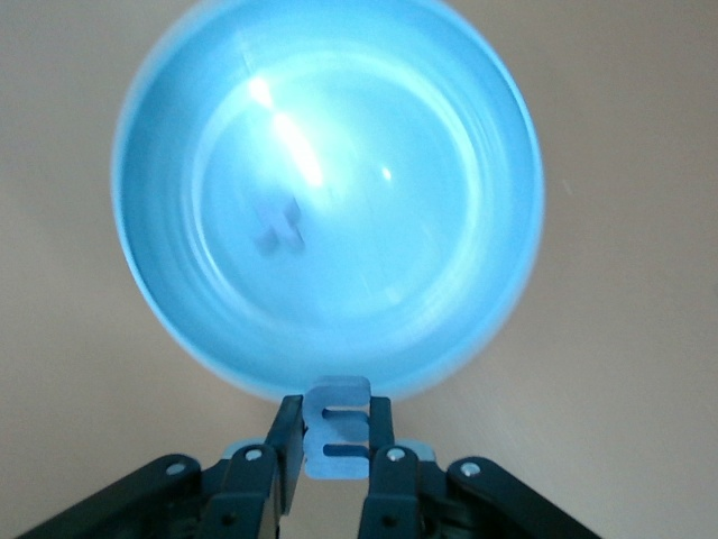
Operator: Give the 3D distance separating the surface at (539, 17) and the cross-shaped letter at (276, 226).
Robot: 17.6 cm
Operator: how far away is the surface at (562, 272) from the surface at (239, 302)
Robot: 17.4 cm
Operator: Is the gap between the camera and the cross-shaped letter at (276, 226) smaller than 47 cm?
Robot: yes
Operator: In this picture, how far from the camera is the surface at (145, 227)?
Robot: 20.4 cm
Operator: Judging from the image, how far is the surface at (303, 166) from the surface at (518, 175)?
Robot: 10.7 cm
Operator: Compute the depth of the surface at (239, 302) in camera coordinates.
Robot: 21.9 cm
